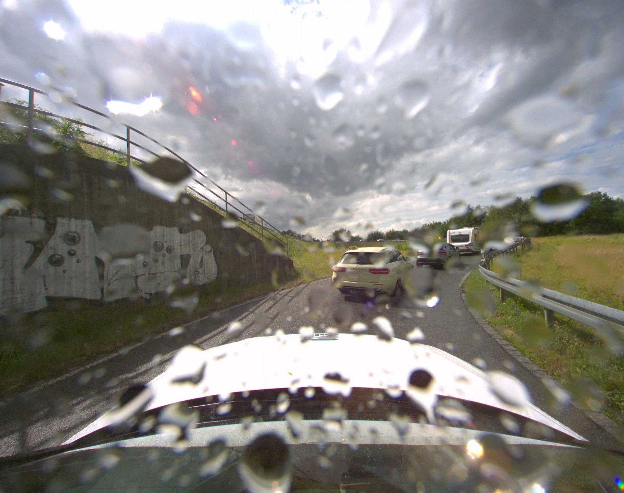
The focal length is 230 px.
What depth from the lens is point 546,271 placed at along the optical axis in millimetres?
10758

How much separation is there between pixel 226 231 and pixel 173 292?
304 cm

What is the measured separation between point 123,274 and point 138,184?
7.96 feet

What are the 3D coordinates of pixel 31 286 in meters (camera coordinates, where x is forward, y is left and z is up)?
(4.32, 5.27, -0.75)

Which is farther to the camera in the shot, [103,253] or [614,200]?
[614,200]

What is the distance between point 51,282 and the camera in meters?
4.62

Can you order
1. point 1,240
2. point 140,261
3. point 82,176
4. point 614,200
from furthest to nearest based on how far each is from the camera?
1. point 614,200
2. point 140,261
3. point 82,176
4. point 1,240

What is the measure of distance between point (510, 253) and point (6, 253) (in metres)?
27.4

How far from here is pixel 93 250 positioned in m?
5.31

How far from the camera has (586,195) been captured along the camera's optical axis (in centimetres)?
5481

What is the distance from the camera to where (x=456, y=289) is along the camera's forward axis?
7677mm

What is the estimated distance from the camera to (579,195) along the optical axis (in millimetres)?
55191

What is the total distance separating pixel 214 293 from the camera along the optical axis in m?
7.71

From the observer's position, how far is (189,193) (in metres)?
8.55

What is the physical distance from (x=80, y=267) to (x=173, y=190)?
325 centimetres

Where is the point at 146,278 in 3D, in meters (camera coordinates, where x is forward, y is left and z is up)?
(6.43, 4.69, -0.91)

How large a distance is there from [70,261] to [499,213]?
8368cm

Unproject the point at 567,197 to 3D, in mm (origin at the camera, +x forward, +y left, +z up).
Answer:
(56529, -60688, 11284)

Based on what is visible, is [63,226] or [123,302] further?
[123,302]

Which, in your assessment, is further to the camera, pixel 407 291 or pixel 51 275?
pixel 407 291

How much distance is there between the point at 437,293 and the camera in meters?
7.13

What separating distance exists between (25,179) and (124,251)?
84.9 inches

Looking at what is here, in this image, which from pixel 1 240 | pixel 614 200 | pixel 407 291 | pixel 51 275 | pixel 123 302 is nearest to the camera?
pixel 1 240
